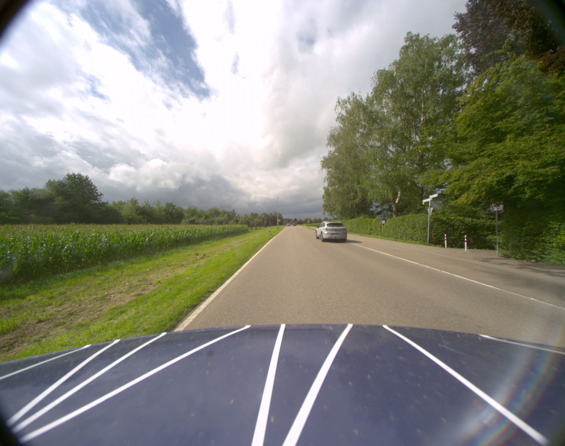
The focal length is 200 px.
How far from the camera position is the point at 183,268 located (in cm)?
886

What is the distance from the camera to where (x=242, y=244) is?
56.5 feet

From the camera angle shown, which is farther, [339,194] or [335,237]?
[339,194]

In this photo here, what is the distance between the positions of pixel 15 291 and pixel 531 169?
1639 centimetres

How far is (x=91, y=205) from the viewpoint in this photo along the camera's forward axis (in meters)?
46.3

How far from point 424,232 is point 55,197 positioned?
65.4 metres

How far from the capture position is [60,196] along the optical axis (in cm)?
4185

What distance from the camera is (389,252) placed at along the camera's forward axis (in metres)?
10.6

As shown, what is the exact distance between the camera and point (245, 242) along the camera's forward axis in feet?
66.5

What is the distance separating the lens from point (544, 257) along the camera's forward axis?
310 inches

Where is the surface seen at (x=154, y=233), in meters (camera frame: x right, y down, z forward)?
(-9.27, 0.62, 14.20)

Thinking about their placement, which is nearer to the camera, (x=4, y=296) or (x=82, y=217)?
(x=4, y=296)

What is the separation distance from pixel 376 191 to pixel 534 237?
12971 millimetres

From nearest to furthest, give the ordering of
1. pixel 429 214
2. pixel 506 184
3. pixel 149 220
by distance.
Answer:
pixel 506 184
pixel 429 214
pixel 149 220

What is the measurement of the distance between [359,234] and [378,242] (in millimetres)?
11157

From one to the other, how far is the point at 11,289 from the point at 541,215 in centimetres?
1915

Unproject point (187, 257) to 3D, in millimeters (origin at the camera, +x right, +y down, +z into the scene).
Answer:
(-5664, 1918, 11714)

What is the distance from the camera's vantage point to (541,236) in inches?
313

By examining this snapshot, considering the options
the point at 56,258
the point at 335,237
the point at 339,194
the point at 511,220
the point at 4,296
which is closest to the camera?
the point at 4,296

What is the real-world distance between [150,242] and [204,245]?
3.95m

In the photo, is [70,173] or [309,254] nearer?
[309,254]

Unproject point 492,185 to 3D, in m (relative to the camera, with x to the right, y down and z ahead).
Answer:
(8.04, -1.52, 7.63)

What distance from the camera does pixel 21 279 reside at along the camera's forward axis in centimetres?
710
